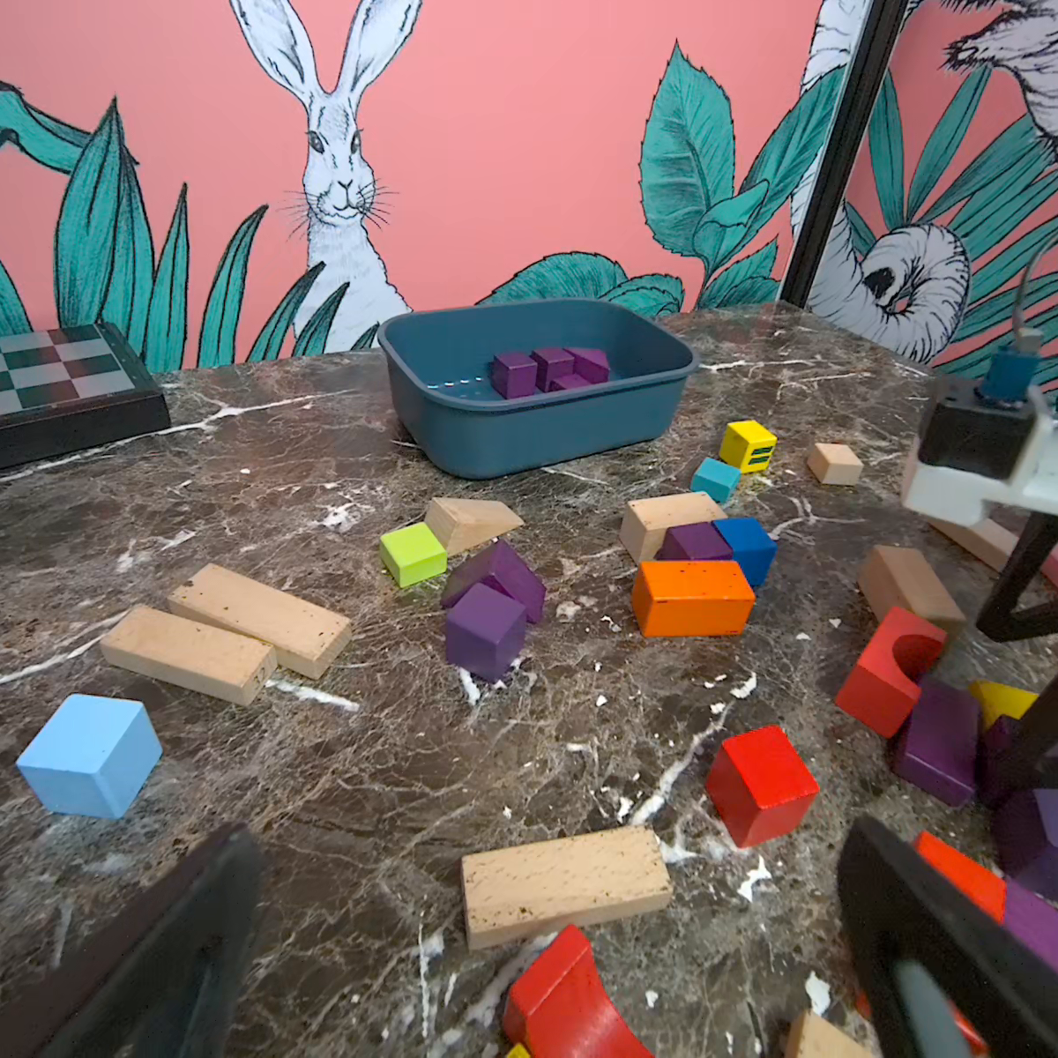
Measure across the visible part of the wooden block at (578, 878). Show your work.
Actual size ~ 7.3 cm
Opposite edges: (465, 904), (662, 860)
Size in the image = sqrt((662 - 465)**2 + (904 - 860)**2) = 202 px
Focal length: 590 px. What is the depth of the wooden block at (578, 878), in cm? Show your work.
Depth = focal length * actual size / size in the image = 590 * 7.3 / 202 = 21.3 cm
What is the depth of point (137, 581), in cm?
31.9
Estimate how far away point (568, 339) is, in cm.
58.5
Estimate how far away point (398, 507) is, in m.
0.393
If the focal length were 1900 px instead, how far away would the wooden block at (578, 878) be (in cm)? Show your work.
Depth = focal length * actual size / size in the image = 1900 * 7.3 / 202 = 68.7 cm
